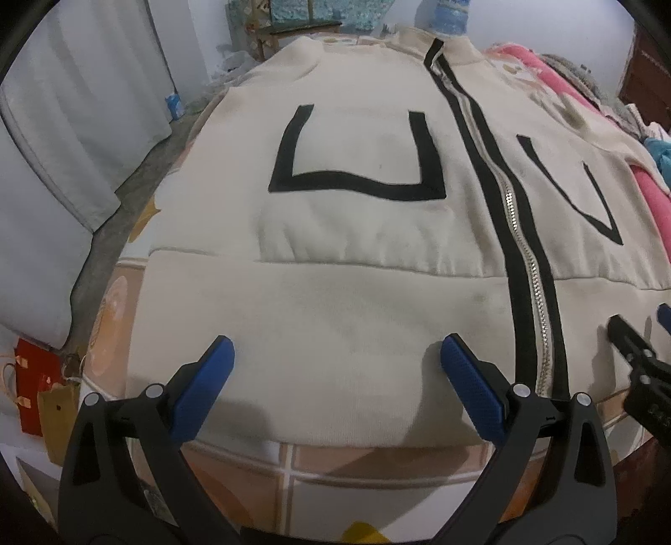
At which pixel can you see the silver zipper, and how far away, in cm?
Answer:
(537,285), 11.4 centimetres
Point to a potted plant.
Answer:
I can't see the potted plant here.
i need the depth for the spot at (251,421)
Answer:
The spot at (251,421) has a depth from the camera of 9.4 centimetres.
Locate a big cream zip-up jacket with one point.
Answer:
(336,294)
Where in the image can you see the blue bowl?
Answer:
This photo doesn't show any blue bowl.
